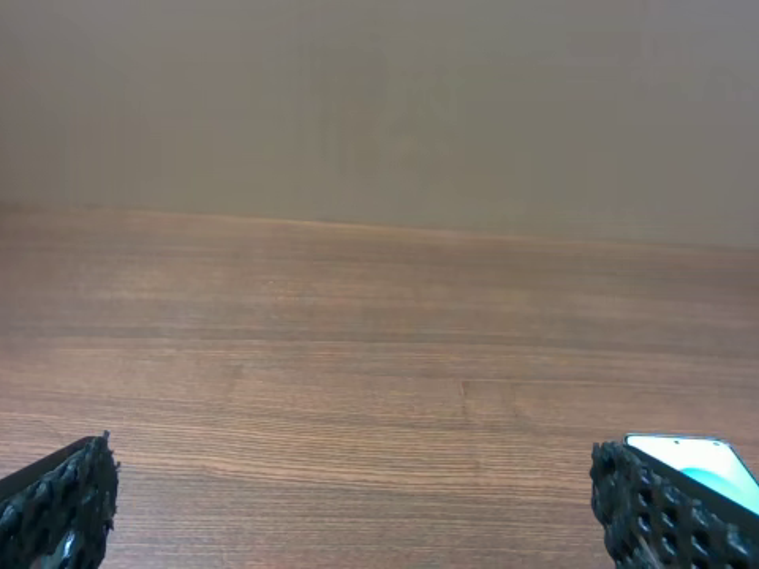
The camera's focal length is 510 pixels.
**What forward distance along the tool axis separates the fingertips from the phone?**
Around 172 millimeters

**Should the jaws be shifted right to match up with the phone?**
Yes

